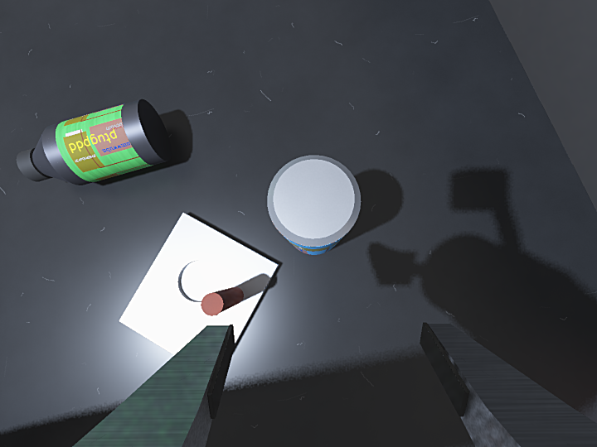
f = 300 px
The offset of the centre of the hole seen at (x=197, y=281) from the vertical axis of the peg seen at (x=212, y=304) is 1.5 inches.
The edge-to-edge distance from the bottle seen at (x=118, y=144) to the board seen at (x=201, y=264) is 2.1 inches.
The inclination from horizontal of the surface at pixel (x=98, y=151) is 37 deg.
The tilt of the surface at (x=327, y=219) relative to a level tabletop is 0 deg.
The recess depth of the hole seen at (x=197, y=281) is 0.2 inches.
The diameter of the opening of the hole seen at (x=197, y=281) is 1.6 inches.
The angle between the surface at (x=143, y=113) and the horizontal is 90 deg.
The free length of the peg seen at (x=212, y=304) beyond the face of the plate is 2.5 inches.
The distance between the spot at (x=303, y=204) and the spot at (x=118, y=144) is 7.7 inches.
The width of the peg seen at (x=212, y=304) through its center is 0.7 inches.
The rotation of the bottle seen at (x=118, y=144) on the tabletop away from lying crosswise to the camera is 15 deg.
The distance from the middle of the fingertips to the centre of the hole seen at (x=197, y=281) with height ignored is 4.6 inches.
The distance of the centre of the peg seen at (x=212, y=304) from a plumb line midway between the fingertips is 3.1 inches.
